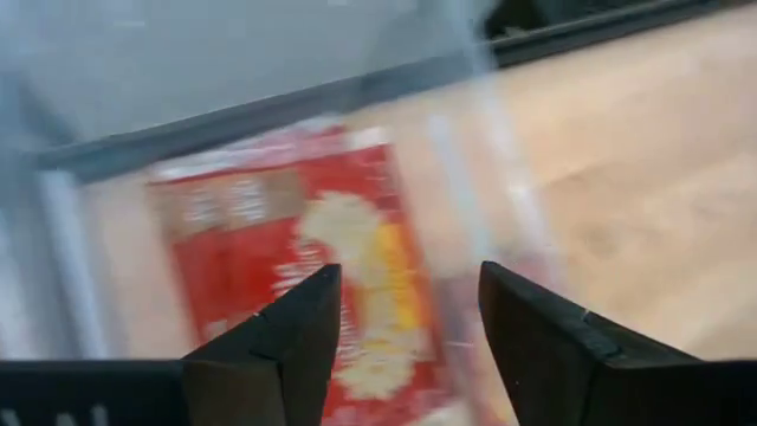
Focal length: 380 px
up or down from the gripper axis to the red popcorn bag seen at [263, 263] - down
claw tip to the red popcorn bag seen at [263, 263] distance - 127 mm
